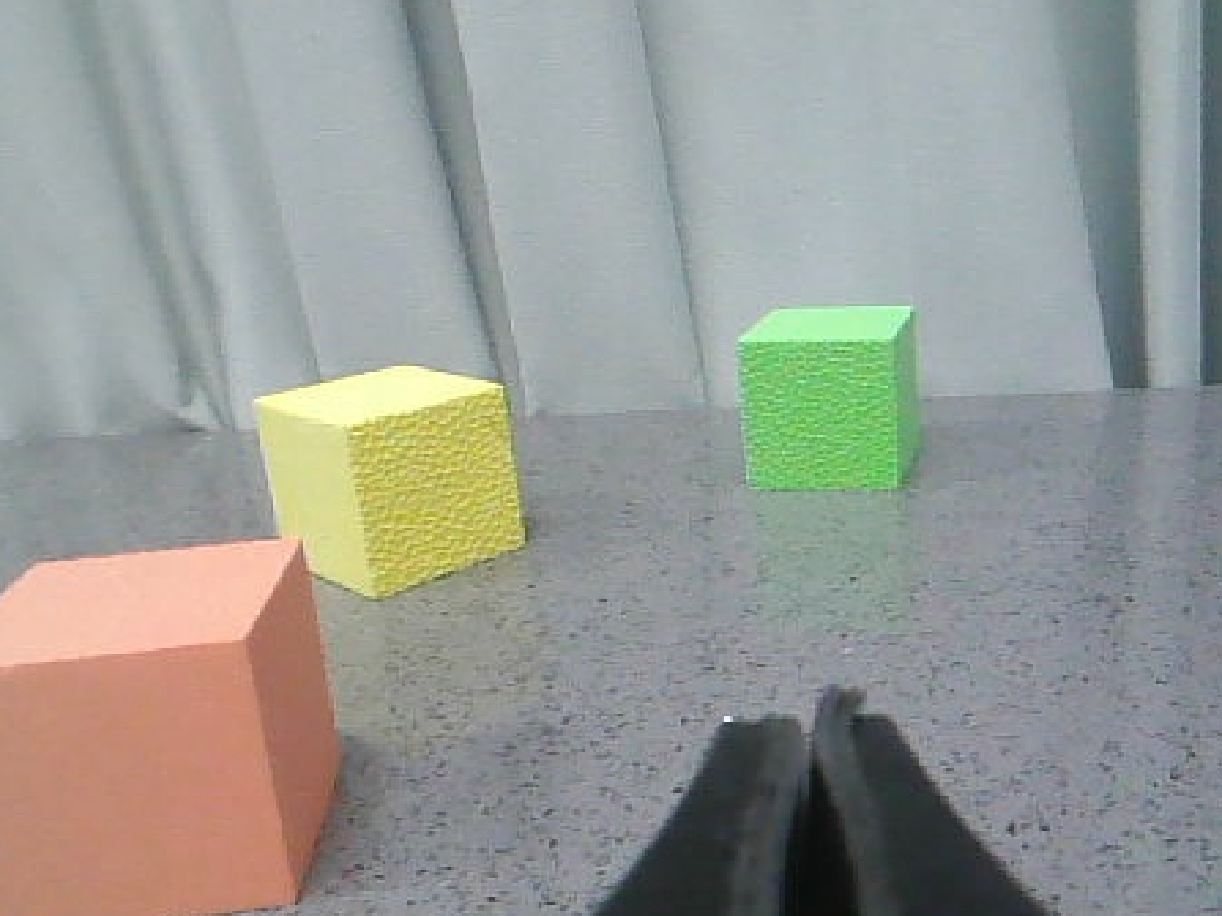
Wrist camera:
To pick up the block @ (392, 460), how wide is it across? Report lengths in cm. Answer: 8.4 centimetres
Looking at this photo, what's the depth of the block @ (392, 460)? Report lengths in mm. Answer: 438 millimetres
